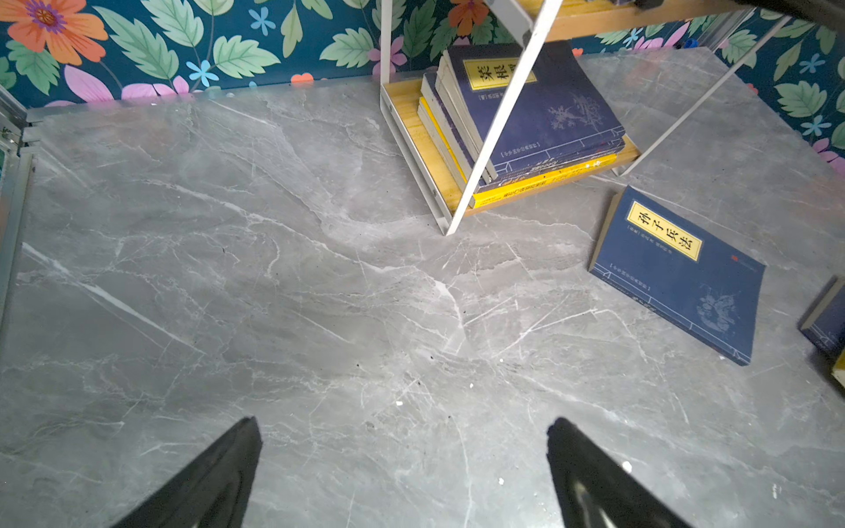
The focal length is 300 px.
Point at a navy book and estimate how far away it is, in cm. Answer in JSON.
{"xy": [561, 122], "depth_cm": 31.7}
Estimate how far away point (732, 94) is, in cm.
54.8
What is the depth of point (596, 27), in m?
0.173
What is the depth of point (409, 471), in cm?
24.5
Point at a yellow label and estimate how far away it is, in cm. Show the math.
Position in the image: (644, 217)
Edge pixels: (630, 210), (699, 251)
Apparent span = √((699 − 630)² + (251 − 210)²) = 80 px
Physical span ≈ 9.5 cm
Distance = focal length × physical span / apparent span = 300 × 9.5 / 80 = 35.6 cm
